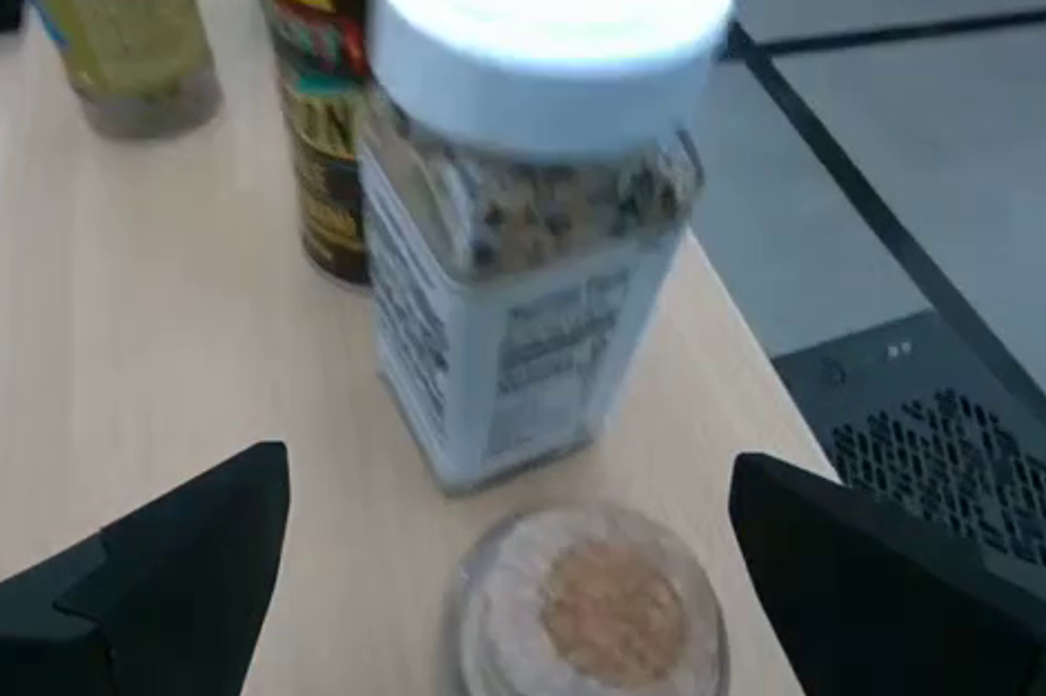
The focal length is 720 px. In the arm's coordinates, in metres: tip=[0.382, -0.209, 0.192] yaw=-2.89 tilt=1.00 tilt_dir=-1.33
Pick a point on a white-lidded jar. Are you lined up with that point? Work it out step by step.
White-lidded jar: pixel (535, 216)
Going straight down, the gripper lands at: (492, 593)
Gap right in the image ≈ 0.000 m
Gap up in the image ≈ 0.022 m
Image right, in the arm's axes = (cos(yaw), sin(yaw)) = (cos(-2.89), sin(-2.89)) = (-0.969, -0.249)
Image up, in the arm's axes = (-sin(yaw), cos(yaw)) = (0.249, -0.969)
Move = gap right · image right + gap up · image up = 0.000 · (-0.969, -0.249) + 0.022 · (0.249, -0.969) = (0.005, -0.021) m
Goal = tip + move = (0.382, -0.209) + (0.005, -0.021) = (0.387, -0.230) m
Distance to move = √(0.005² + (-0.021)²) = 0.022 m
Lined up (within 0.02 m)? 0.022 ≥ 0.02, so no
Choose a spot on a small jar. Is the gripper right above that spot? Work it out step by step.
Small jar: pixel (588, 614)
Going straight down, the gripper lands at: (492, 593)
Gap right in the image ≈ 0.008 m
Gap up in the image ≈ -0.023 m
Image right, in the arm's axes = (cos(yaw), sin(yaw)) = (cos(-2.89), sin(-2.89)) = (-0.969, -0.249)
Image up, in the arm's axes = (-sin(yaw), cos(yaw)) = (0.249, -0.969)
Move = gap right · image right + gap up · image up = 0.008 · (-0.969, -0.249) + (-0.023) · (0.249, -0.969) = (-0.013, 0.020) m
Goal = tip + move = (0.382, -0.209) + (-0.013, 0.020) = (0.369, -0.189) m
Distance to move = √((-0.013)² + 0.020²) = 0.024 m
Lined up (within 0.02 m)? 0.024 ≥ 0.02, so no
